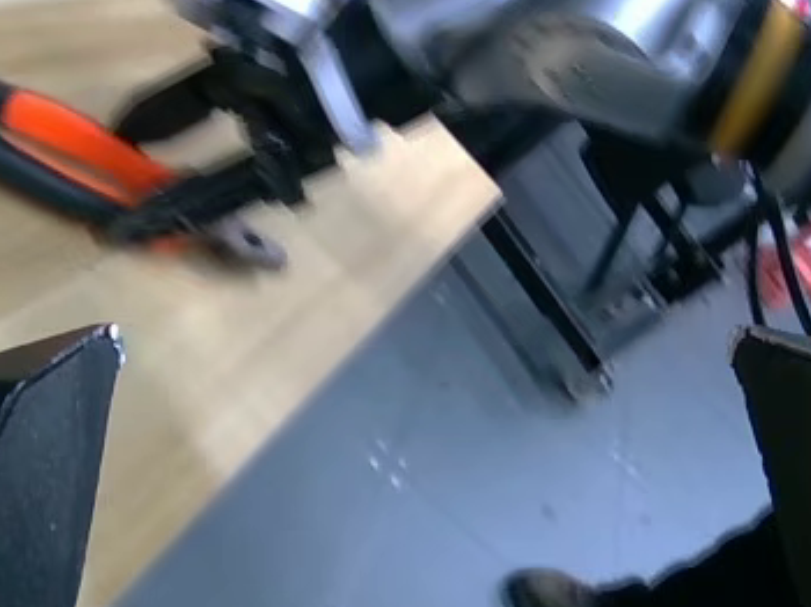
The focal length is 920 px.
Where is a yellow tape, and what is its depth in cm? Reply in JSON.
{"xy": [763, 75], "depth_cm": 32.2}
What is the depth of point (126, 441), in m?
0.315
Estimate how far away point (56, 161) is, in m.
0.377
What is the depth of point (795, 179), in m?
0.335
